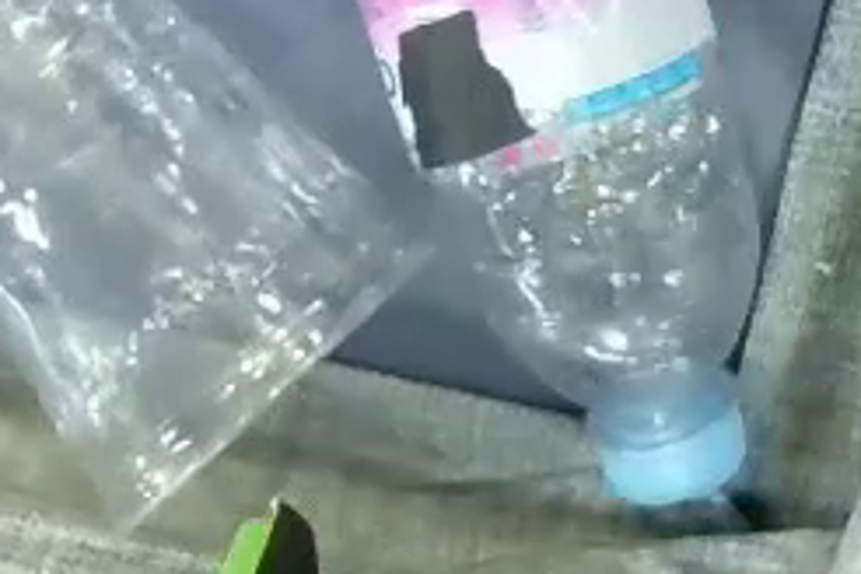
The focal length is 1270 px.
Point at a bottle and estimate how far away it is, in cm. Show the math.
Position in the image: (533, 5)
Edge pixels: (407, 133), (711, 37)
Apparent size = sqrt((711 - 407)^2 + (133 - 37)^2) = 319 px
Real size: about 5.6 cm
Depth = focal length * real size / apparent size = 1270 * 5.6 / 319 = 22.3 cm
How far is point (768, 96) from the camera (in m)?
0.259
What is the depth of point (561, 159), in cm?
22.0
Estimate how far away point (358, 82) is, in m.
0.264
